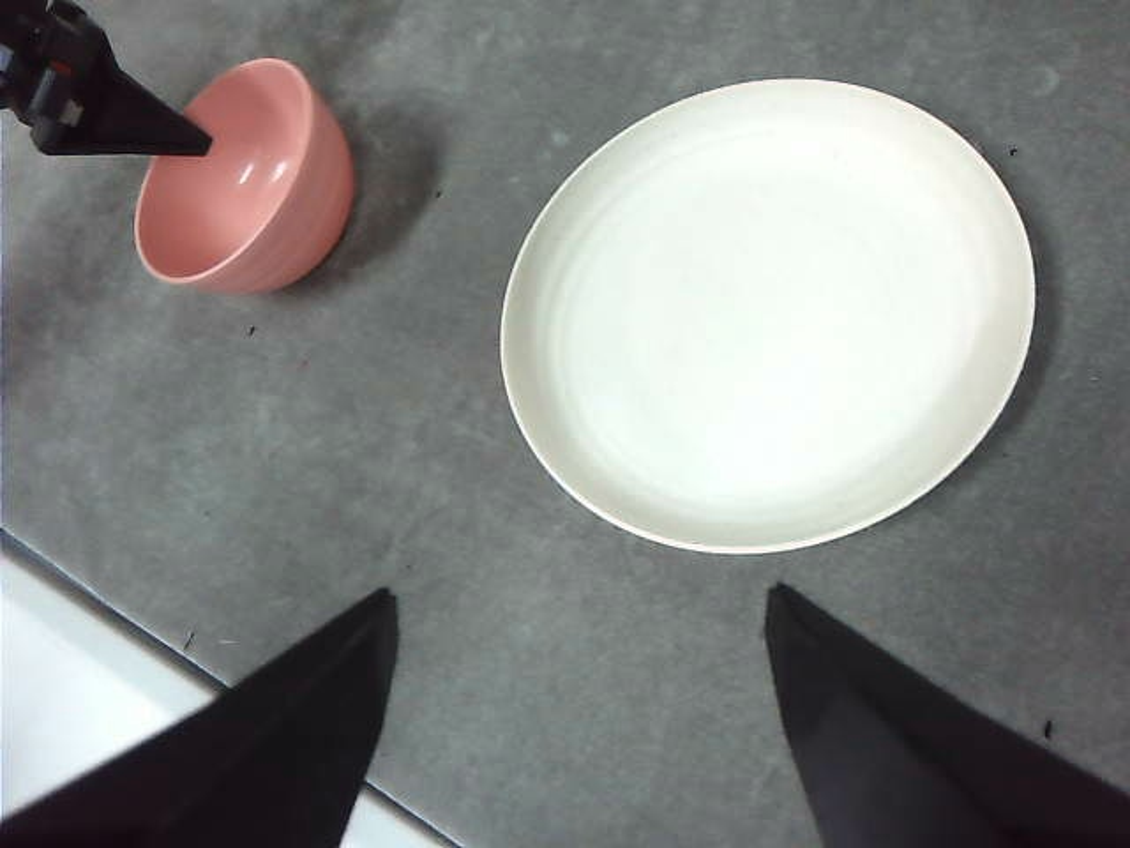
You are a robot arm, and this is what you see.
Is it the bowl located at column 241, row 219 or the white plate located at column 767, row 313 that's farther from the camera?
The bowl, by depth.
Determine the physical width of the white plate located at column 767, row 313. (Unit: meters)
About 0.199 meters.
Please give distance of the white plate located at column 767, row 313 from the bowl located at column 241, row 219. (Unit: meters)
~0.282 meters
